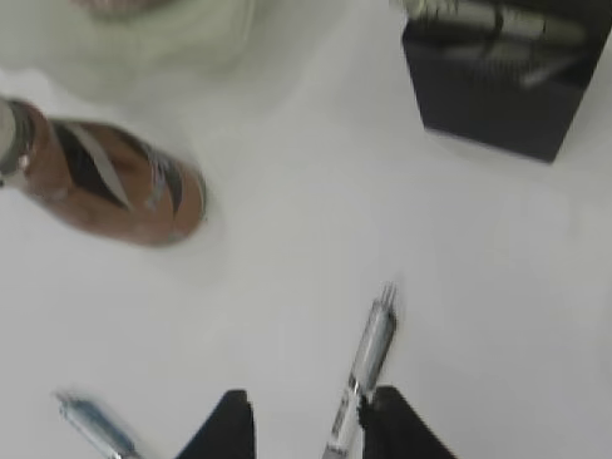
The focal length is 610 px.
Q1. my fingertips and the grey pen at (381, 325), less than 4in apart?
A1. no

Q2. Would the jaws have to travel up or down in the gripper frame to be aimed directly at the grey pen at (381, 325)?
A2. down

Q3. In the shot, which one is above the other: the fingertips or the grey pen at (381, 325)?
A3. the grey pen at (381, 325)

